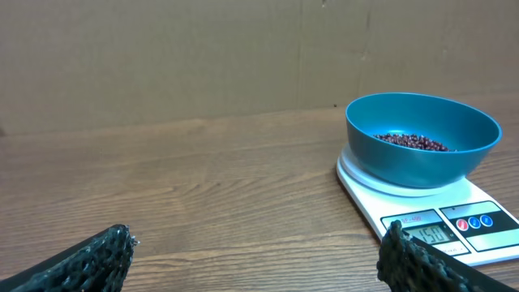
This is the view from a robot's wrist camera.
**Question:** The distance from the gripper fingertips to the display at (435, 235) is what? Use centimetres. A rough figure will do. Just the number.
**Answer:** 26

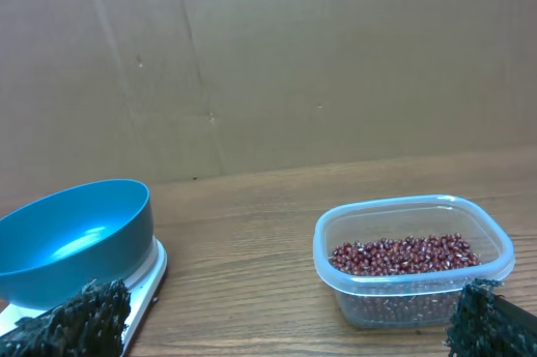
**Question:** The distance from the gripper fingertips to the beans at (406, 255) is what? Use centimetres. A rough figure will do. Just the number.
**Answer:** 25

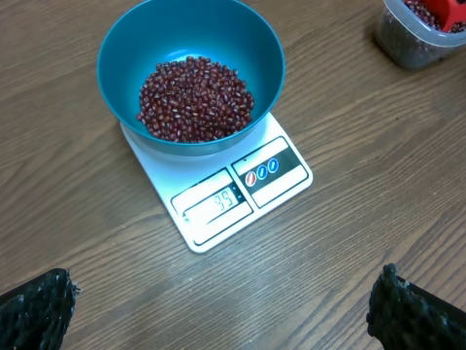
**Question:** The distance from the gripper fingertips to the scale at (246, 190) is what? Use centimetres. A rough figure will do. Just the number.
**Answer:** 24

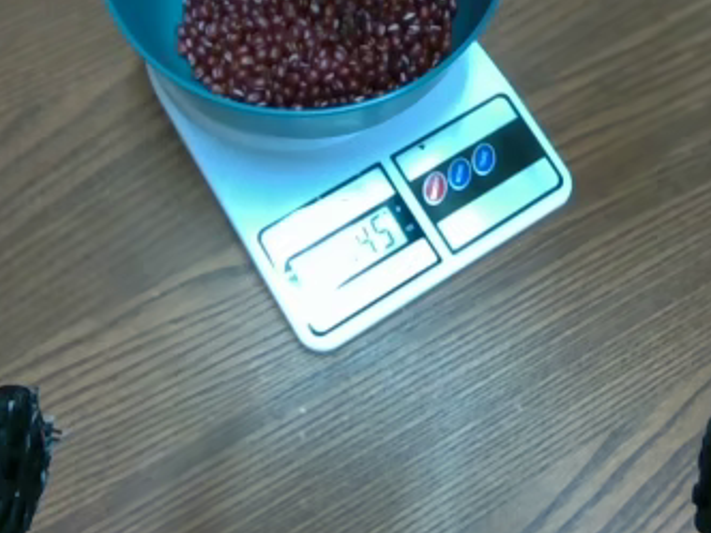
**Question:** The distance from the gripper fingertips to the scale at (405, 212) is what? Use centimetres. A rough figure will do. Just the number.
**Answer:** 23

